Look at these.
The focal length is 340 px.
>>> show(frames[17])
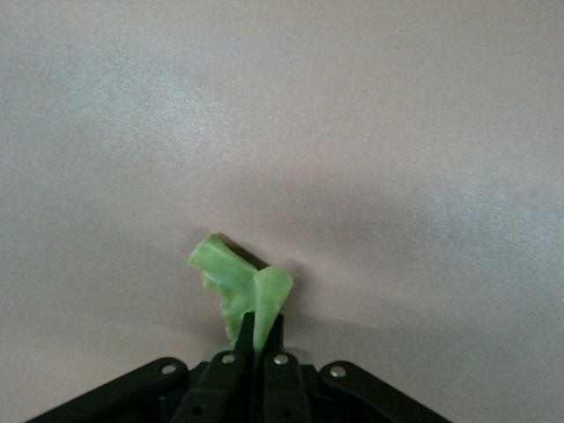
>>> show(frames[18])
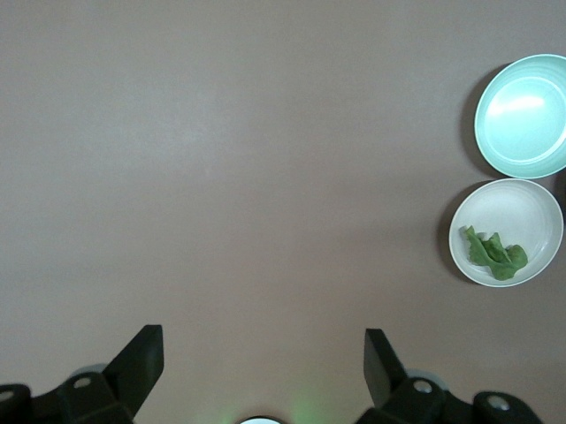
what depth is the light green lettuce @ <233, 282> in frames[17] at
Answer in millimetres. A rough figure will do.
156 mm
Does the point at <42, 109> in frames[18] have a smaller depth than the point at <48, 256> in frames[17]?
no
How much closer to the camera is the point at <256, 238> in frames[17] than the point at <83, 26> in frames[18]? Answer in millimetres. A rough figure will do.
405 mm
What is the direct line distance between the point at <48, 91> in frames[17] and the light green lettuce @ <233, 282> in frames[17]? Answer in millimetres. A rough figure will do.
121 mm
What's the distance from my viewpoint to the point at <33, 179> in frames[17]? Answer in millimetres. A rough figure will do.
160 mm
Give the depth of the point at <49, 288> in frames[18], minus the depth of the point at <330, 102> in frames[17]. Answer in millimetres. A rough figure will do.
509 mm
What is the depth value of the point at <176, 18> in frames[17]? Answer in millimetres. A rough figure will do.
145 mm
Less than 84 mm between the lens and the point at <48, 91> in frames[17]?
no
